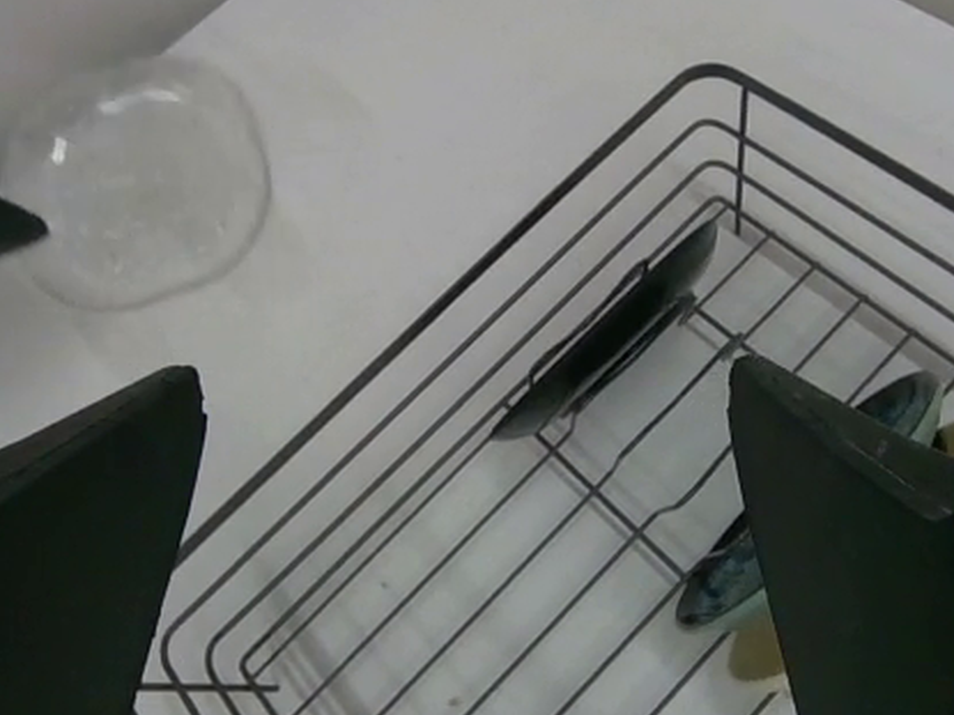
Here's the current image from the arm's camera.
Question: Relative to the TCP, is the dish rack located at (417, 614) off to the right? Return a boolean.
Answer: false

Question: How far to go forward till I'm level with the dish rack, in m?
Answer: 0.083 m

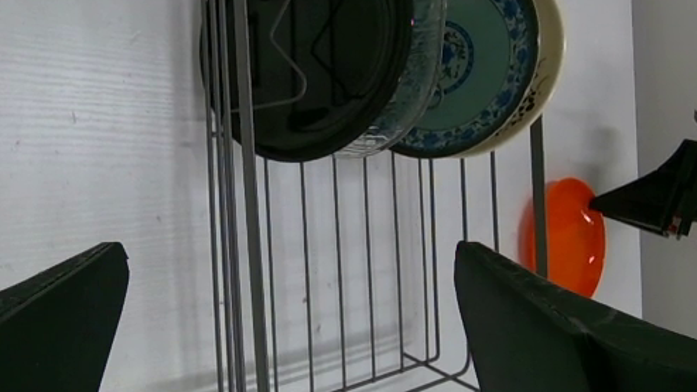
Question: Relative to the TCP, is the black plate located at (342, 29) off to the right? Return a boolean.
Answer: true

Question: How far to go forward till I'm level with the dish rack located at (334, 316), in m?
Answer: 0.119 m

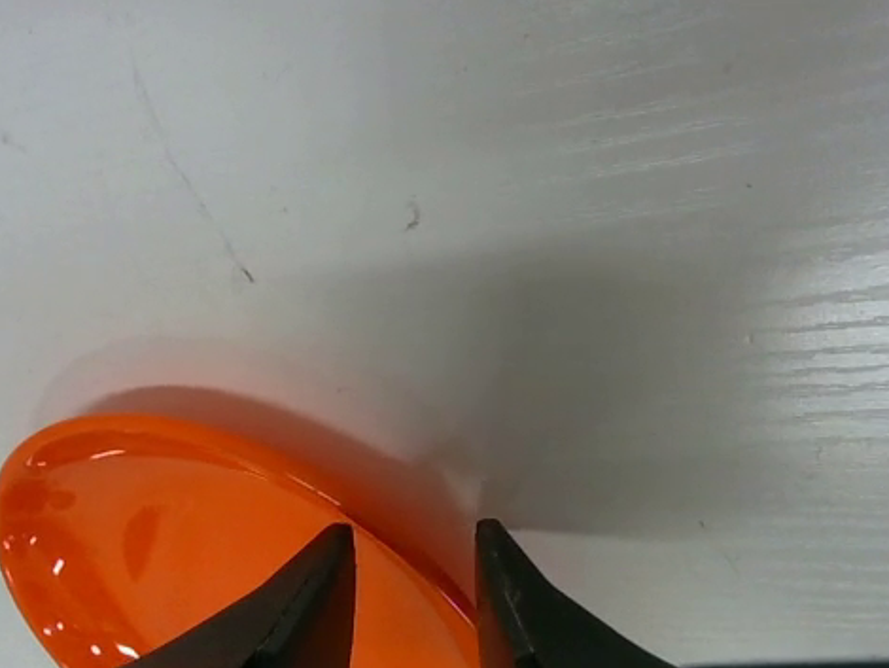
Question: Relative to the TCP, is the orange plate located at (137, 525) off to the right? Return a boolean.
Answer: false

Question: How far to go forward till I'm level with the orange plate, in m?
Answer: 0.023 m

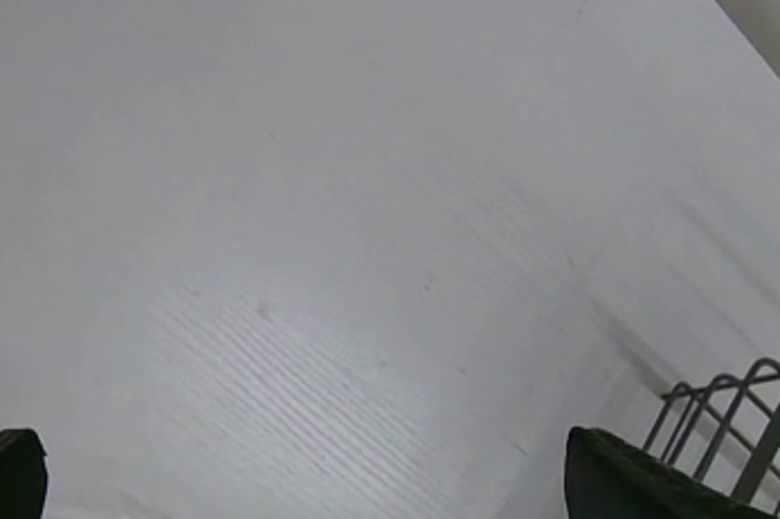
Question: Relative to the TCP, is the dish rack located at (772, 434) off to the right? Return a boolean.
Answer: true

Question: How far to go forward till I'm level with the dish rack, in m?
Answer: 0.115 m

